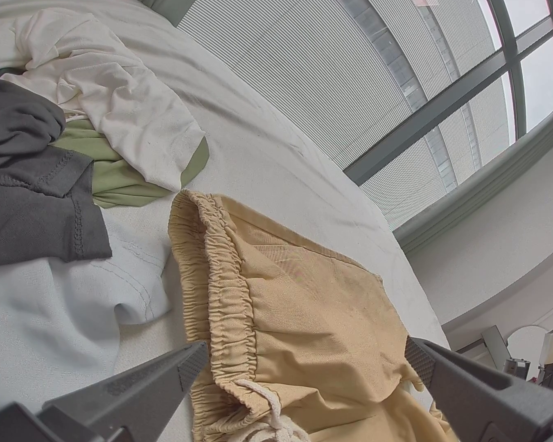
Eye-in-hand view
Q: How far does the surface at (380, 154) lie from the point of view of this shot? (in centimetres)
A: 126.3
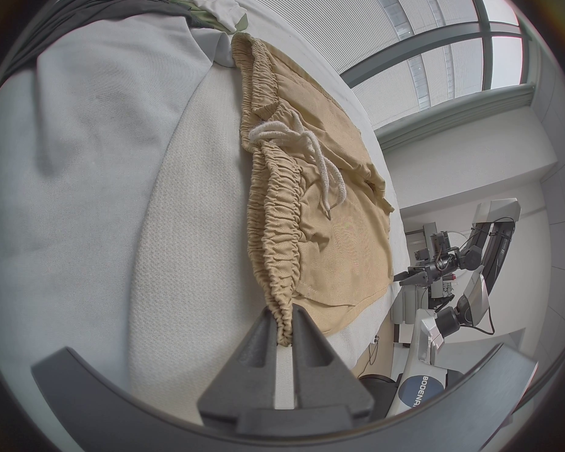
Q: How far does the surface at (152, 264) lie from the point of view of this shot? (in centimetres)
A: 6.2
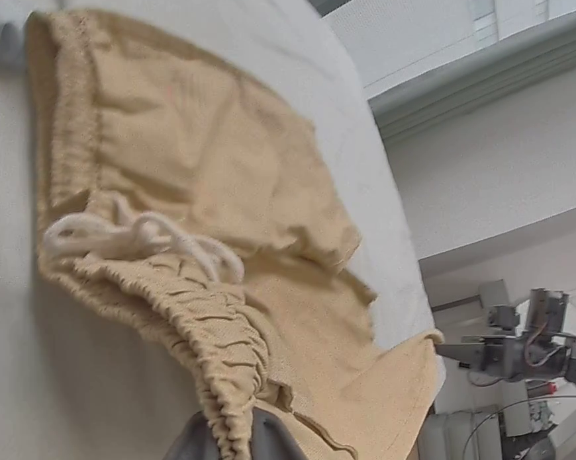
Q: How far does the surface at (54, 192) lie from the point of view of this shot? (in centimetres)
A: 15.1
